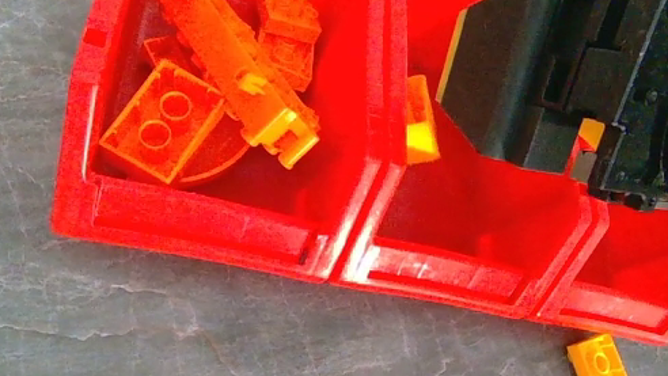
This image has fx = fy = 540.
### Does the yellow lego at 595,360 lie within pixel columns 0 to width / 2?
No.

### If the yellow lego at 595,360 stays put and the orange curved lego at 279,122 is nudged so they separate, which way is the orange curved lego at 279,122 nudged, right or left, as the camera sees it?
Left.

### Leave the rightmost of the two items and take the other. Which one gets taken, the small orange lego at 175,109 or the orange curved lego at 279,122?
The small orange lego.

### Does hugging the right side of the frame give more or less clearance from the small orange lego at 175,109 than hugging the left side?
More.

